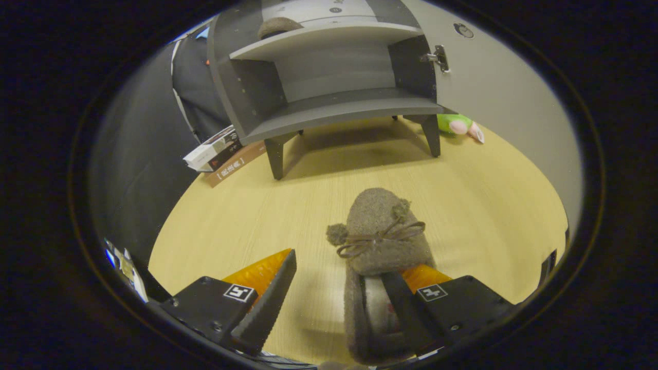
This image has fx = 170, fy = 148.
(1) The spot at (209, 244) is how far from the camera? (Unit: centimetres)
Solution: The spot at (209, 244) sits about 25.0 cm away.
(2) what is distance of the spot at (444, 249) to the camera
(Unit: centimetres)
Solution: 15.5 cm, roughly.
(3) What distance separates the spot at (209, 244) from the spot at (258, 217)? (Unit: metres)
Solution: The distance is about 0.132 m.
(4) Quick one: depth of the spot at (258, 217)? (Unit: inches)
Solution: Around 11.2 in.
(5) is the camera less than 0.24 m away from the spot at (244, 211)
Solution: No
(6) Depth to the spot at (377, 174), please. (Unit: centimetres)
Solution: The camera is 30.4 cm from the spot at (377, 174).
